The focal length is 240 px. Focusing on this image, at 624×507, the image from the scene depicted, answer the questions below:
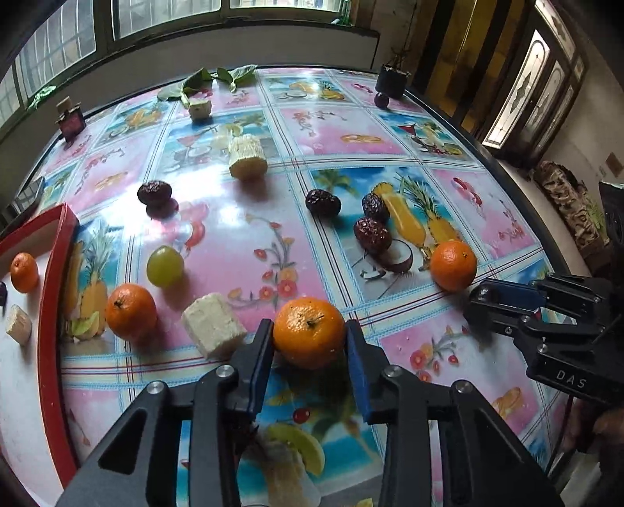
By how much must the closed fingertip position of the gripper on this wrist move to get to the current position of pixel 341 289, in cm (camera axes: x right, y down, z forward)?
(2.0, -1.9, 1.8)

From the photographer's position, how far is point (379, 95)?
300 mm

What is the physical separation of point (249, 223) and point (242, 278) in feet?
0.142

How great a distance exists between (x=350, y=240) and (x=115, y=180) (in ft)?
0.795

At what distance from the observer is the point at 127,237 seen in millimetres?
148

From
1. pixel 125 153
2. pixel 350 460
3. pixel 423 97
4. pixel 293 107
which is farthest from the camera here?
pixel 423 97

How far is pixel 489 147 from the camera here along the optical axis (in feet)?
5.896

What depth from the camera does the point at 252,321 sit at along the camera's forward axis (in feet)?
0.433

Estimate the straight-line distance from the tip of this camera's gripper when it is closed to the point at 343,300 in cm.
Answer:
2.8

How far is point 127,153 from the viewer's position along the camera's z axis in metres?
0.203

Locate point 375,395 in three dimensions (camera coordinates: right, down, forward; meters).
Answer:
(0.022, 0.044, 0.070)

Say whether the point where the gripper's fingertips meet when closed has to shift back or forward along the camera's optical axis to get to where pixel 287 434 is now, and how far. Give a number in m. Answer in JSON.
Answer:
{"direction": "back", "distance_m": 0.028}

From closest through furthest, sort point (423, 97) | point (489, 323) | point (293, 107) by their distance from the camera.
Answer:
point (489, 323)
point (293, 107)
point (423, 97)

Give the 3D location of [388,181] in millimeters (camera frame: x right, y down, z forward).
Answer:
(75, -78, 210)

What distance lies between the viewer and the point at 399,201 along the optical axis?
0.197m

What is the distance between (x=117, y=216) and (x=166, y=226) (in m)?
0.062

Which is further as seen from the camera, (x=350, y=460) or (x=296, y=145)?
(x=296, y=145)

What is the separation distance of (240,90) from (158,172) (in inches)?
8.91

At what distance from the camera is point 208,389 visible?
6.6 centimetres

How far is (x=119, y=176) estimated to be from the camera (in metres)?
0.183

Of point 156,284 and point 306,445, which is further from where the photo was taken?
point 156,284

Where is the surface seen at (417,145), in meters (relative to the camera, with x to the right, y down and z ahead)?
(0.138, -0.152, 0.260)

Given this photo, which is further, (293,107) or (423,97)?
(423,97)

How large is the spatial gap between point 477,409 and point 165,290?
16.9 centimetres

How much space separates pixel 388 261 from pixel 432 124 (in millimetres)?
316

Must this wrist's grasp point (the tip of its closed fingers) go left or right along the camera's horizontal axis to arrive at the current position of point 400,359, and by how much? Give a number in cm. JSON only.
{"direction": "right", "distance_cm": 5.5}

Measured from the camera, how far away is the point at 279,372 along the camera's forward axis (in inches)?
4.72
